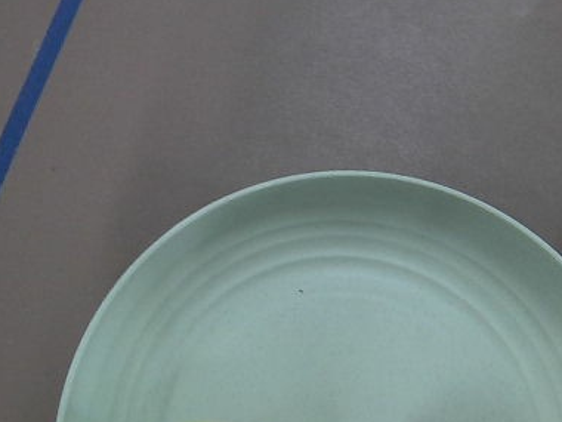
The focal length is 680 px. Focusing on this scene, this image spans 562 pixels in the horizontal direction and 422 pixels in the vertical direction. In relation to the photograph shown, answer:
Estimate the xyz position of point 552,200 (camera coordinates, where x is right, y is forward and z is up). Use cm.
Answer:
(12.0, 31.9, 0.4)

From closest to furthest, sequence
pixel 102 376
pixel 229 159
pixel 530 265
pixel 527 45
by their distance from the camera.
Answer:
pixel 102 376, pixel 530 265, pixel 229 159, pixel 527 45

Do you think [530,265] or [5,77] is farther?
[5,77]

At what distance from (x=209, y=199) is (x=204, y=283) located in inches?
1.67

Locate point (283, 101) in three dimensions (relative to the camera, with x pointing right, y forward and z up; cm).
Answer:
(0.1, 32.5, 5.1)

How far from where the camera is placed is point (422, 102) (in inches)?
12.92

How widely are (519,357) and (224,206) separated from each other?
137 millimetres

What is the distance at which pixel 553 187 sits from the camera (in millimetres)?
321

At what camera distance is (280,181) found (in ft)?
0.948

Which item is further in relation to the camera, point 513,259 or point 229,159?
point 229,159

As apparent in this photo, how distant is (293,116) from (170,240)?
87 mm

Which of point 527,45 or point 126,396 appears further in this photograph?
point 527,45

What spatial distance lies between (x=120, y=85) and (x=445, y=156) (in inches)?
6.08

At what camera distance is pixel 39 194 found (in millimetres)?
306

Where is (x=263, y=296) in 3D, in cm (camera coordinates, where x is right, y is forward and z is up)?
(-0.7, 28.9, -3.6)

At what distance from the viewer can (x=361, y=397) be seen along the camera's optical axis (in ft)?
0.934

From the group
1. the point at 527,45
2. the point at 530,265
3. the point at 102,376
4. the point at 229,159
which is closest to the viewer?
the point at 102,376

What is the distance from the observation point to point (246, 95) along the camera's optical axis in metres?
0.324

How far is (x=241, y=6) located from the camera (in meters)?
0.336

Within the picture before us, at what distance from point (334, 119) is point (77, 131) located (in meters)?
0.120

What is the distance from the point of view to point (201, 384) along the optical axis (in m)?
0.280

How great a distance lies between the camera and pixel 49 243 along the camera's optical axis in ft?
0.986

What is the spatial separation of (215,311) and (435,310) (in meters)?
0.093
